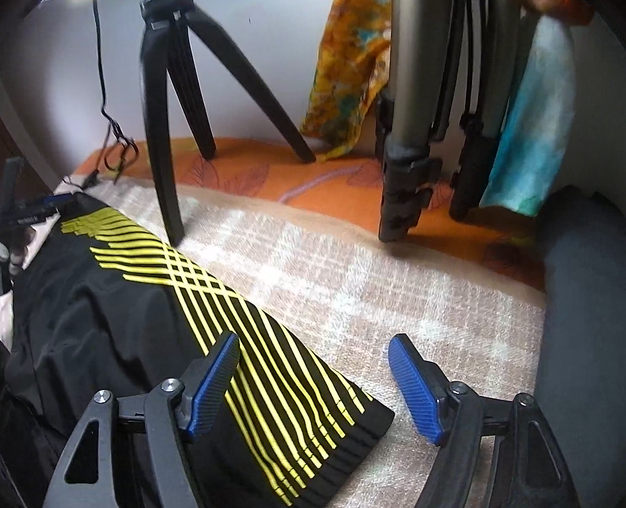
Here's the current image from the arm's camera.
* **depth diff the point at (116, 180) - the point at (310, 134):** 0.045 metres.
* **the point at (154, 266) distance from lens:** 0.148 metres.
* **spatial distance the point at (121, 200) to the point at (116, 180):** 0.054 metres.
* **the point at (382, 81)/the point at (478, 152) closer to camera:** The point at (478, 152).
